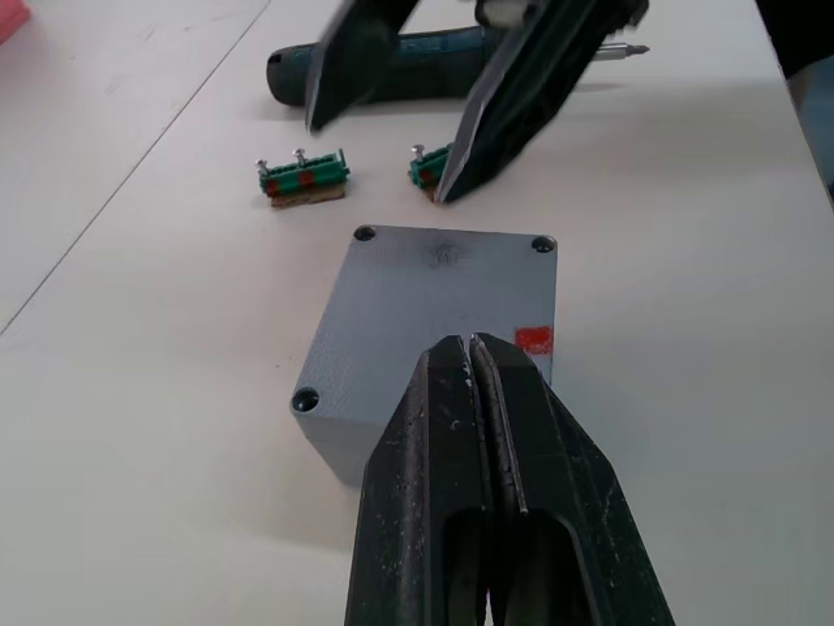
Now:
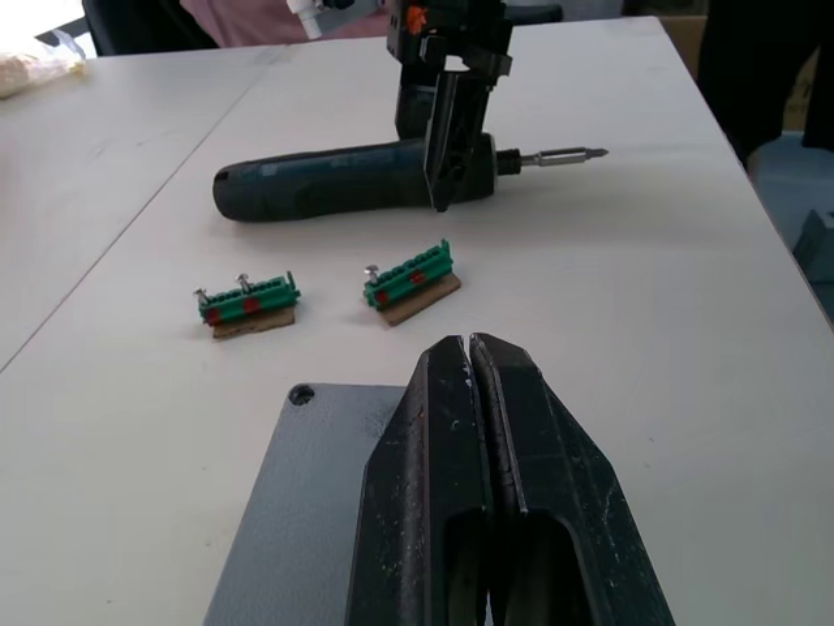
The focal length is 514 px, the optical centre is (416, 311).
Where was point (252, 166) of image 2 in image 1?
[304, 49]
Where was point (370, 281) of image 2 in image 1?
[416, 159]
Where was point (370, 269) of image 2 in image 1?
[417, 147]
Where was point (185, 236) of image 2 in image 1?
[240, 118]
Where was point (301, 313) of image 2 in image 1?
[350, 189]
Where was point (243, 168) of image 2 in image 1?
[295, 52]
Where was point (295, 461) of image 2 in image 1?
[361, 281]
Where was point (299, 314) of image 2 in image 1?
[348, 190]
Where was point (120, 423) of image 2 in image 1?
[194, 273]
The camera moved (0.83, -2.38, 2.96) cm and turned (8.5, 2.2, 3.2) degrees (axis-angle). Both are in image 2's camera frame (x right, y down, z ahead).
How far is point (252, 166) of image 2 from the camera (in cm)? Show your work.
Match in image 1: (304, 49)
Lens distortion: small
Corrected for the turn = (304, 49) rotated by (-8.5, -2.2, -3.2) degrees = (279, 144)
Disparity in x = 279 − 252 = 27 px
Pixels from centre = 279 − 416 = -137 px
Depth = (focal length × move right − pixels from centre × move ahead) / disparity = (514 × 0.83 − (-137) × 2.96) / 27 = (426.62 − (-405.52)) / 27 = 832.14 / 27 = 30.8 cm
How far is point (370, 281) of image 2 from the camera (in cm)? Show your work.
Match in image 1: (416, 159)
Lens distortion: small
Corrected for the turn = (416, 159) rotated by (-8.5, -2.2, -3.2) degrees = (390, 240)
Disparity in y = 240 − 281 = -41 px
Pixels from centre = 240 − 311 = -71 px
Depth = (focal length × move down − pixels from centre × move ahead) / disparity = (514 × (-2.38) − (-71) × 2.96) / (-41) = (-1223.32 − (-210.16)) / (-41) = -1013.16 / (-41) = 24.7 cm
